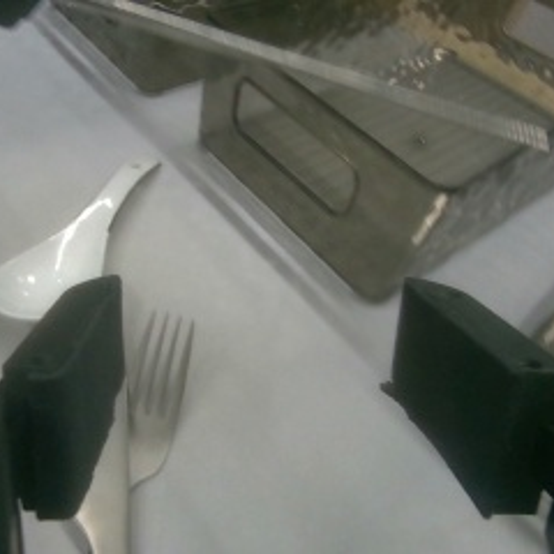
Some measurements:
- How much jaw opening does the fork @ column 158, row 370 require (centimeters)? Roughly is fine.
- 2 cm, roughly.
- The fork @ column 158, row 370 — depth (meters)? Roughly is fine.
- 0.21 m.
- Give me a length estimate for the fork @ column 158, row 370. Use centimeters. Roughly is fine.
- About 7 cm, I think.
